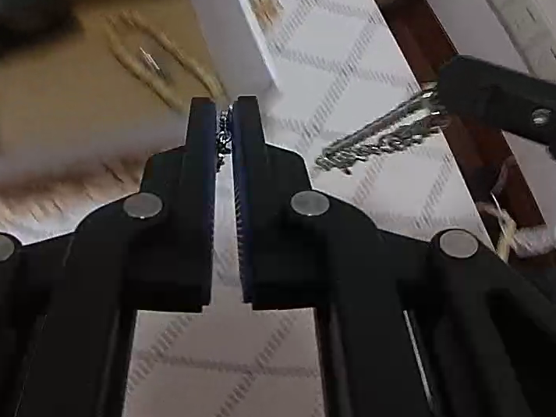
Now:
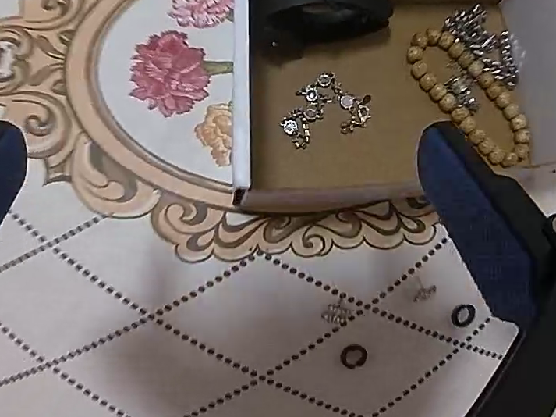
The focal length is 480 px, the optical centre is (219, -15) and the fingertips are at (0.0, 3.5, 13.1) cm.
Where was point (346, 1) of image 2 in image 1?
[31, 9]
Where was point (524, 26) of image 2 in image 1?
[201, 2]
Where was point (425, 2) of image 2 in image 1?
out of view
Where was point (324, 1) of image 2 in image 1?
[10, 13]
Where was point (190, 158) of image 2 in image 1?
out of view
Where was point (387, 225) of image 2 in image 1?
[106, 184]
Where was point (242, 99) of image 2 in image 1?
out of view
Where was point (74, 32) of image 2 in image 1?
out of view
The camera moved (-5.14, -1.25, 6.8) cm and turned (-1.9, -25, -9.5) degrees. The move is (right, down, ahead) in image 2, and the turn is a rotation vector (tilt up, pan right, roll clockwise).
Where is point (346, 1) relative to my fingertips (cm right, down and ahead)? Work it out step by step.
Match in image 1: (31, 9)
Lens distortion: too large to triangulate
Estimated depth ~ 22.6 cm
Right of the camera = (x - centre x) * depth / focal length = (346 - 219) * 22.6 / 480 = 6.0 cm
Down from the camera = (y - centre y) * depth / focal length = (1 - (-15)) * 22.6 / 480 = 0.8 cm
Offset = (right, down, depth) - fingertips = (6.0, 0.8, 22.6) - (0.0, 3.5, 13.1) = (6.0, -2.7, 9.5) cm
Between the fingers? no
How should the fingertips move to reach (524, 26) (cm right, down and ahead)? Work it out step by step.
Match in image 1: (201, 2)
Lens distortion: too large to triangulate
Estimated depth ~ 24.7 cm
Right of the camera ~ 18.4 cm
Down from the camera ~ 2.5 cm
Offset = (right, down, depth) - fingertips = (18.4, 2.5, 24.7) - (0.0, 3.5, 13.1) = (18.4, -1.0, 11.6) cm
Between the fingers? no
